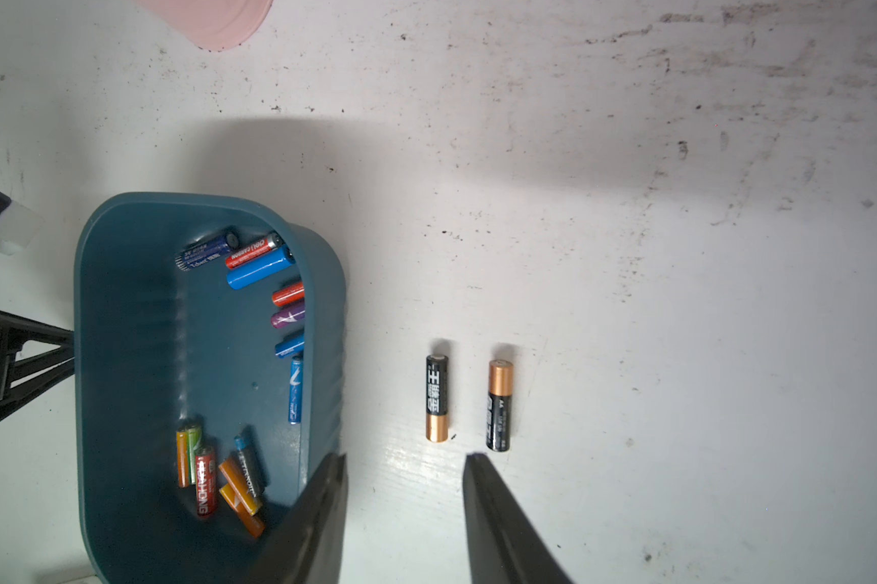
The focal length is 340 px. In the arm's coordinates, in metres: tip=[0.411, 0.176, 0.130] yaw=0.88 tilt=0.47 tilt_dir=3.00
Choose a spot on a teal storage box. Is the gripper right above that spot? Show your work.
Teal storage box: pixel (136, 344)
Where the gripper would land: (448, 356)
Error right in the image ≈ -0.219 m
Error up in the image ≈ -0.005 m, after correcting for the viewing angle (in raw pixels, the point is above the landing spot)
Image right, in the arm's axes = (cos(yaw), sin(yaw)) = (cos(0.88), sin(0.88)) = (0.637, 0.771)
Image up, in the arm's axes = (-sin(yaw), cos(yaw)) = (-0.771, 0.637)
Move = error right × image right + error up × image up = -0.219 × (0.637, 0.771) + (-0.005) × (-0.771, 0.637) = (-0.136, -0.172) m
New position = tip + move = (0.411, 0.176) + (-0.136, -0.172) = (0.275, 0.004) m
Distance to move = √((-0.136)² + (-0.172)²) = 0.219 m
Lined up (within 0.02 m)? 0.219 ≥ 0.02, so no
